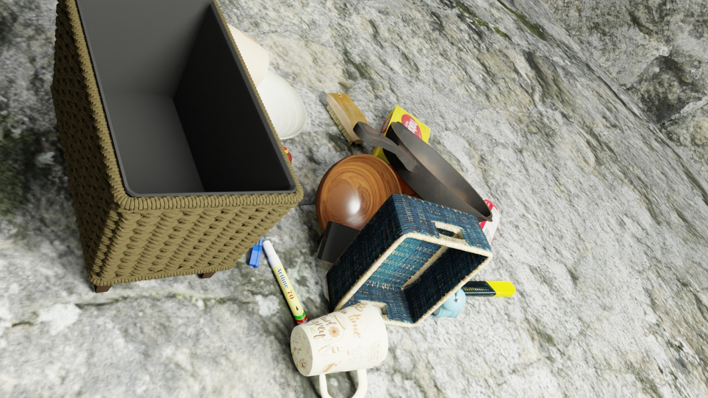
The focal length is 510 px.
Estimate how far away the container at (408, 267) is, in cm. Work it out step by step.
Opposite edges: (426, 201), (333, 310)
Real size across the line of sight ≈ 19.2 cm
Apparent size = sqrt((426 - 333)^2 + (310 - 201)^2) = 143 px
Depth = focal length * real size / apparent size = 510 * 19.2 / 143 = 68.5 cm
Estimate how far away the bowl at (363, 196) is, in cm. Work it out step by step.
Opposite edges: (316, 192), (401, 192)
Real size across the line of sight ≈ 13.0 cm
Apparent size = 401 - 316 = 85 px
Depth = focal length * real size / apparent size = 510 * 13.0 / 85 = 78.0 cm
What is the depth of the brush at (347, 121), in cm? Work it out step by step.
Opposite edges: (327, 93), (362, 142)
Real size across the line of sight ≈ 11.4 cm
Apparent size = sqrt((362 - 327)^2 + (142 - 93)^2) = 60 px
Depth = focal length * real size / apparent size = 510 * 11.4 / 60 = 96.9 cm
